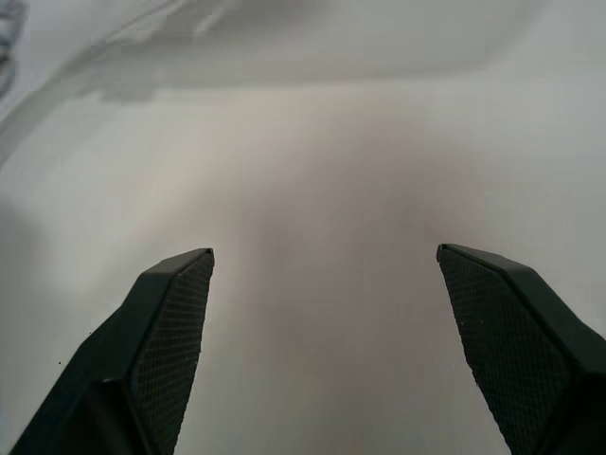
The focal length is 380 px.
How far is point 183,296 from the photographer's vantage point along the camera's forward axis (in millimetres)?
77

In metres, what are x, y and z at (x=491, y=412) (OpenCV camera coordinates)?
(0.039, 0.037, 0.074)

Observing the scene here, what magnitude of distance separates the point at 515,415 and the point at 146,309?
69 mm

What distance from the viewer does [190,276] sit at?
3.25 inches

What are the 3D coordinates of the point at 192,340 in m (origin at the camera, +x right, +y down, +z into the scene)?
(-0.023, 0.025, 0.082)

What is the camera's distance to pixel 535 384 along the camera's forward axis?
0.205 ft

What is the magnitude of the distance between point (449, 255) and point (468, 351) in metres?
0.024

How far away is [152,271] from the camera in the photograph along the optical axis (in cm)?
7.7

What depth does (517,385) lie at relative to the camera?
0.067 metres

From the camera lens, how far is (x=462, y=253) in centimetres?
8.9

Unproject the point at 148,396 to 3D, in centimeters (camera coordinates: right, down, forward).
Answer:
(-2.4, 2.8, 6.0)

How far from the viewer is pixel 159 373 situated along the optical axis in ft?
0.210

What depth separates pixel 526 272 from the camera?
0.072 metres

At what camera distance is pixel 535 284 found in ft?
0.227

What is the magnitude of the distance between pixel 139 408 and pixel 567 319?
2.81 inches
